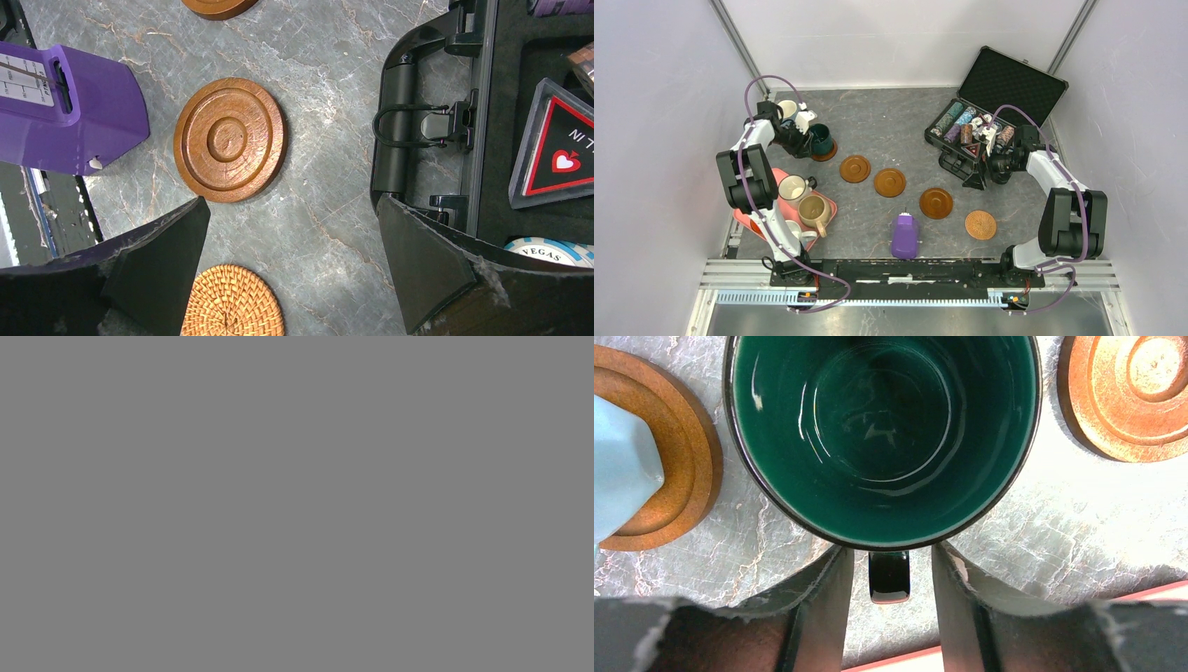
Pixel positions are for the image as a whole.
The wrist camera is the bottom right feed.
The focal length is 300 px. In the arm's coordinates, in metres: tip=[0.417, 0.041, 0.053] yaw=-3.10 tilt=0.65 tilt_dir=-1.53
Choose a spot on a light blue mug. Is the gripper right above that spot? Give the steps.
Light blue mug: at (619, 469)
Going straight down, the gripper lands at: (891, 542)
Gap right in the image ≈ -0.117 m
Gap up in the image ≈ 0.038 m
Image right, in the arm's axes = (cos(yaw), sin(yaw)) = (cos(-3.10), sin(-3.10)) = (-0.999, -0.042)
Image up, in the arm's axes = (-sin(yaw), cos(yaw)) = (0.042, -0.999)
Move = gap right × image right + gap up × image up = -0.117 × (-0.999, -0.042) + 0.038 × (0.042, -0.999) = (0.118, -0.033) m
Target = tip + move = (0.417, 0.041) + (0.118, -0.033) = (0.535, 0.008) m
Length of the move = √(0.118² + (-0.033)²) = 0.123 m
Lined up (within 0.02 m)? 0.123 ≥ 0.02, so no
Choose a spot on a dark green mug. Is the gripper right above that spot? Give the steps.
Dark green mug: at (884, 433)
Going straight down, the gripper lands at: (891, 542)
Gap right in the image ≈ -0.004 m
Gap up in the image ≈ 0.052 m
Image right, in the arm's axes = (cos(yaw), sin(yaw)) = (cos(-3.10), sin(-3.10)) = (-0.999, -0.042)
Image up, in the arm's axes = (-sin(yaw), cos(yaw)) = (0.042, -0.999)
Move = gap right × image right + gap up × image up = -0.004 × (-0.999, -0.042) + 0.052 × (0.042, -0.999) = (0.006, -0.052) m
Target = tip + move = (0.417, 0.041) + (0.006, -0.052) = (0.423, -0.011) m
Length of the move = √(0.006² + (-0.052)²) = 0.052 m
Lined up (within 0.02 m)? 0.052 ≥ 0.02, so no
